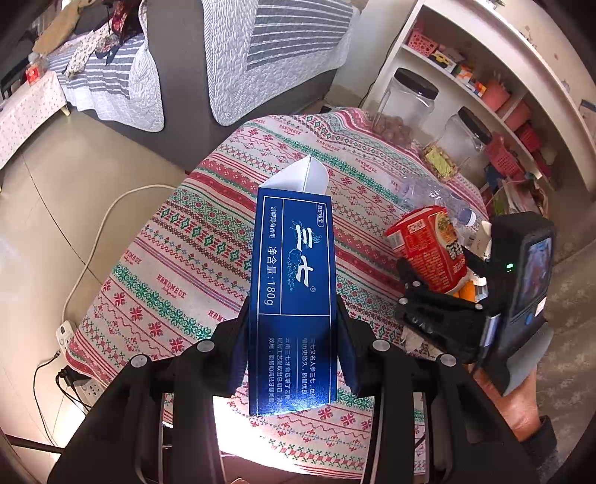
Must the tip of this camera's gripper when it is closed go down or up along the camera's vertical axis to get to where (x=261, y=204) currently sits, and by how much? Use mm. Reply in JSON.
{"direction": "up", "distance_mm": 56}

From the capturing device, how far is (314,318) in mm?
105

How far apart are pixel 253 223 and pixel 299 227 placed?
16.1 cm

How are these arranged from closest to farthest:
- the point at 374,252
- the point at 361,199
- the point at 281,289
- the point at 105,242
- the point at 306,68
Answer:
the point at 281,289
the point at 374,252
the point at 361,199
the point at 105,242
the point at 306,68

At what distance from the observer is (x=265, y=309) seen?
102mm

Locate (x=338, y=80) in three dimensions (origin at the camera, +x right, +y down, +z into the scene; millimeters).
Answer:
(214, -782, 864)

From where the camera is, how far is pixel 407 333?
9.54 inches

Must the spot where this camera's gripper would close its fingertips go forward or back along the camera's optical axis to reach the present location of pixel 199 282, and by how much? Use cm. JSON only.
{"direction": "forward", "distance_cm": 9.3}

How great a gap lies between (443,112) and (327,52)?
639mm

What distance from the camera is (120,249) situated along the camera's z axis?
0.450 metres

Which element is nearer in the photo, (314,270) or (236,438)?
(314,270)

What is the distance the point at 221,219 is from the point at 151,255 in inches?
3.73

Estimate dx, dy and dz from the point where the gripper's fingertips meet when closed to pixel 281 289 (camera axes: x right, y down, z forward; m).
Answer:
(-0.005, -0.014, -0.024)

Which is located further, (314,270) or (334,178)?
(334,178)

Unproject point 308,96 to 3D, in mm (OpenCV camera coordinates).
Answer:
(56, -555, 721)

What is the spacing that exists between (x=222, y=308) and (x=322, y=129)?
13.67 inches

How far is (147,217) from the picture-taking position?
50.1 cm

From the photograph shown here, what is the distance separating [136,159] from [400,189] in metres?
0.733

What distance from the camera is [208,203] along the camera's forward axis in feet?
0.872

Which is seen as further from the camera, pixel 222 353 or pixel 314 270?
pixel 314 270

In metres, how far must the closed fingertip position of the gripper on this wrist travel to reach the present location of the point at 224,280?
0.125

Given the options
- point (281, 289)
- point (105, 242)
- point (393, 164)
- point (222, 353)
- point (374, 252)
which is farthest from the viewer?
point (105, 242)

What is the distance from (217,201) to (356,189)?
20.3 centimetres

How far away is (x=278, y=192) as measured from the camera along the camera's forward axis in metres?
0.121

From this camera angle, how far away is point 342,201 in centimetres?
31.8

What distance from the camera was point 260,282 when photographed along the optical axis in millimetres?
106

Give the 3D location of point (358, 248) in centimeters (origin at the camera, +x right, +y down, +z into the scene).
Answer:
(8.5, 0.3, 29.2)
